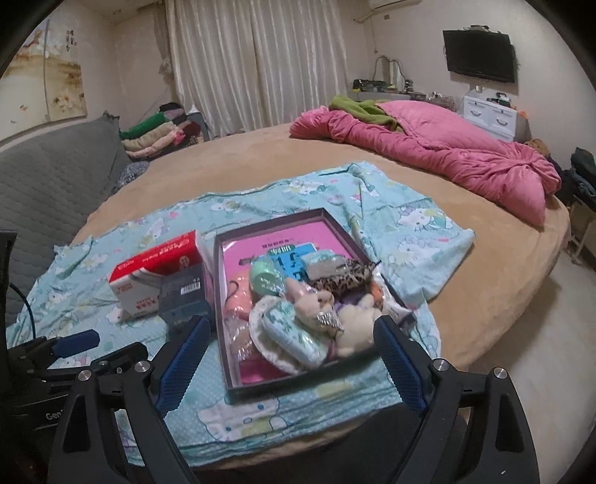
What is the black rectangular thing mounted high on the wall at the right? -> A flat-screen TV
Could you check which is nearer to the camera, the spot at pixel 294,331 or the spot at pixel 266,277? -> the spot at pixel 294,331
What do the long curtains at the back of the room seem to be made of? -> Fabric
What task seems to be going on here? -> A two-armed gripper setup seems to be sorting or packing small items in a shallow box on a bed.
What's the depth to the Hello Kitty cloth at pixel 410,238? -> 15.0 in
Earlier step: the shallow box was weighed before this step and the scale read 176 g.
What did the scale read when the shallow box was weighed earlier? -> The scale read 176 g.
How far does the camera sit from the round tan bed at pixel 261,156? -> 36.7 in
How far does the pink duvet at pixel 447,156 lie from the point of view of this shot? -> 21.8 in
